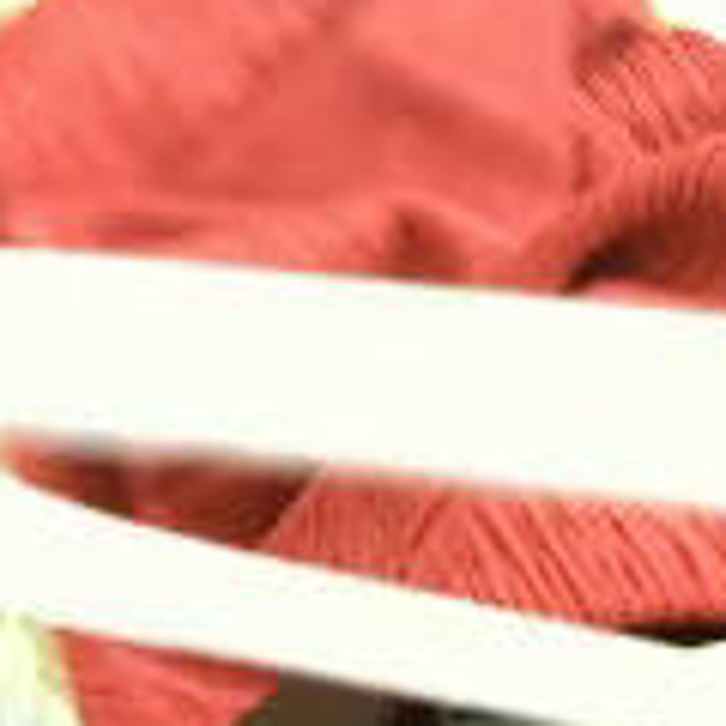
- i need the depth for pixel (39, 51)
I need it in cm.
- 30.9 cm
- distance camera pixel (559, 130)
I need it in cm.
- 35.3 cm
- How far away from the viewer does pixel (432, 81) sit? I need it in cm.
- 33.9 cm
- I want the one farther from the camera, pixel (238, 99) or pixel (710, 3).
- pixel (710, 3)
